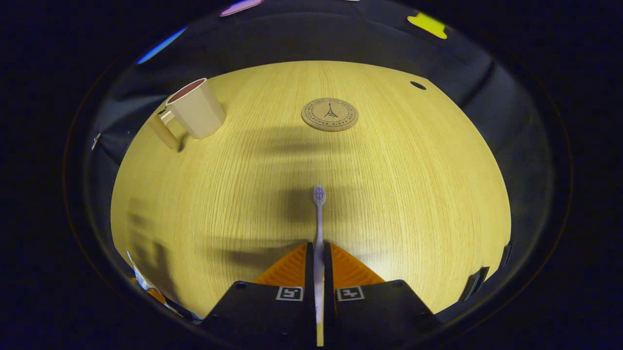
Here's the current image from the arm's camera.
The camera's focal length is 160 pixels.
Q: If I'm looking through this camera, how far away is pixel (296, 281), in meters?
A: Around 0.081 meters.
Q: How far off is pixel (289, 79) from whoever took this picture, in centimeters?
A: 30.8 centimeters.
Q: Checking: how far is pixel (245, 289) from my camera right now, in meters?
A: 0.061 meters from the camera.
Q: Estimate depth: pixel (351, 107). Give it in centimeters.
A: That's 24.3 centimeters.
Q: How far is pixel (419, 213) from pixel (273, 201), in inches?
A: 6.8 inches or so.
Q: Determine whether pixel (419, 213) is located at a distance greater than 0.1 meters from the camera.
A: Yes
